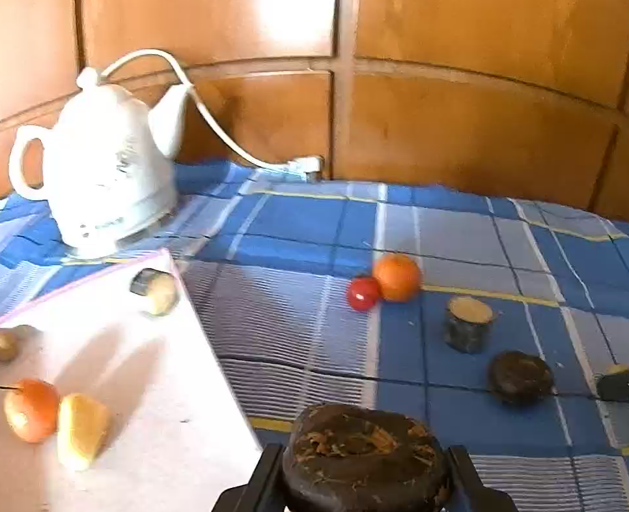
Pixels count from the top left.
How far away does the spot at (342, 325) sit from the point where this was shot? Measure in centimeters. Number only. 29.1
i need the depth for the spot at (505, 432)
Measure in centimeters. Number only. 20.6
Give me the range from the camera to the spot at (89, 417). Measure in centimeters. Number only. 18.9
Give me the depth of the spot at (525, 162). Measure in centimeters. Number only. 49.2
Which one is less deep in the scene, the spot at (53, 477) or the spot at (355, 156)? spot at (53, 477)
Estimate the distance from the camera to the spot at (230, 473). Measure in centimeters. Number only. 18.6
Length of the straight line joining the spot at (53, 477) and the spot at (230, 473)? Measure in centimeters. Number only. 11.8
